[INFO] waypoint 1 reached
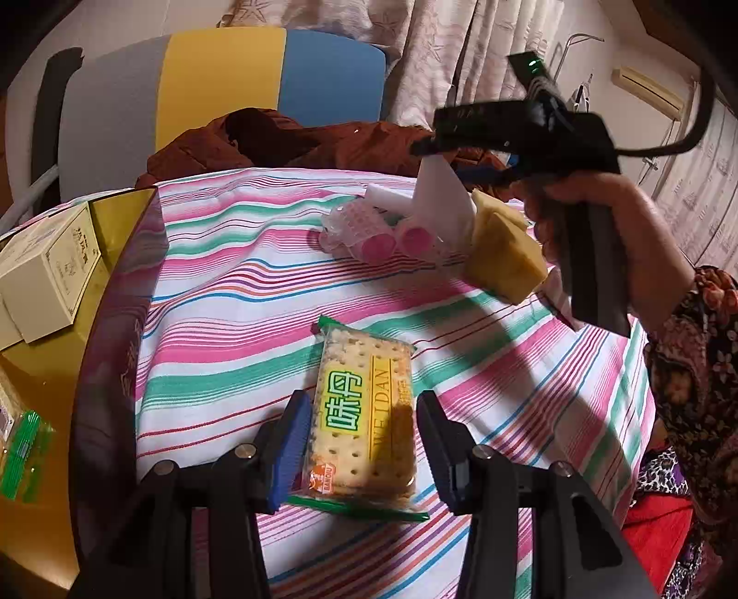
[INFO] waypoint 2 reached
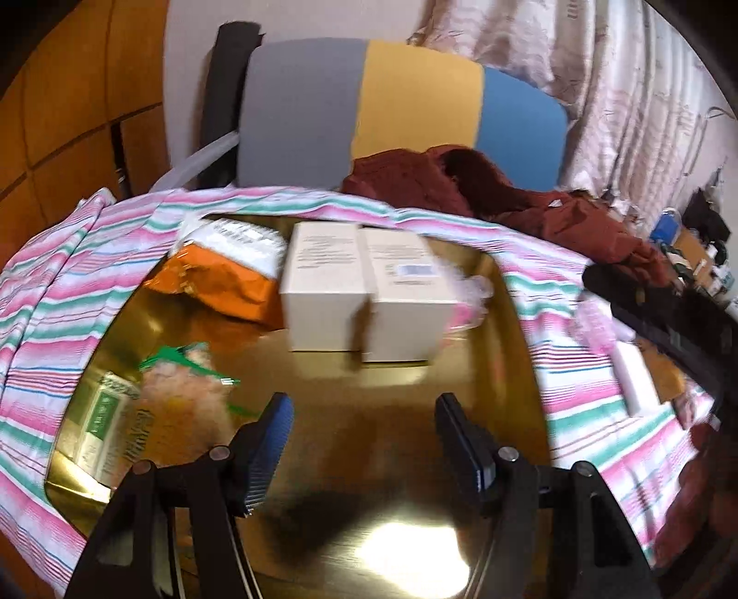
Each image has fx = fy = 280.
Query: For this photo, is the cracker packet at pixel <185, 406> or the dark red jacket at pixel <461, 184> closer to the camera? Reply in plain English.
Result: The cracker packet.
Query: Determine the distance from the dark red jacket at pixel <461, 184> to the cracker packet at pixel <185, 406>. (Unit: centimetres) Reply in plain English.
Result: Roughly 65.7 centimetres in a straight line.
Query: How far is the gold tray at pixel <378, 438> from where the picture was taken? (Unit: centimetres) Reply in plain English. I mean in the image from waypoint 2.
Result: Depth: 16.2 centimetres.
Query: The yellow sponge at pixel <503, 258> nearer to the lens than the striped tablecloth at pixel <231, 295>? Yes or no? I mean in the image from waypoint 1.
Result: no
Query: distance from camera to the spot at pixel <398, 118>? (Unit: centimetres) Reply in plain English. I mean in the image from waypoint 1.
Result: It's 86.8 centimetres away.
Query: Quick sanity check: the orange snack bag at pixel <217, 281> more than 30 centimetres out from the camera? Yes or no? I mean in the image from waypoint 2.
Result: no
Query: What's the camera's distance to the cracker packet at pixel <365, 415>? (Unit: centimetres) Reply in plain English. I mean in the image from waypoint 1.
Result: I'd estimate 11.2 centimetres.
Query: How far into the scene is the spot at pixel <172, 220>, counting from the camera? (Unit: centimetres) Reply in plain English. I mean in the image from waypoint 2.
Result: Maybe 30.1 centimetres.
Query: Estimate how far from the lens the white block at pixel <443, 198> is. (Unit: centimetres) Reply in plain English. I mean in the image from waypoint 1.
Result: 22.1 centimetres, roughly.
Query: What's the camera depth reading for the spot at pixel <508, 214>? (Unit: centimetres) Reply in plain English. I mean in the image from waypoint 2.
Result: The depth is 53.0 centimetres.
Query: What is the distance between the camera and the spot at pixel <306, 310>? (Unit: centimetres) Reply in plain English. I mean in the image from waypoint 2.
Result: Estimated at 16.3 centimetres.
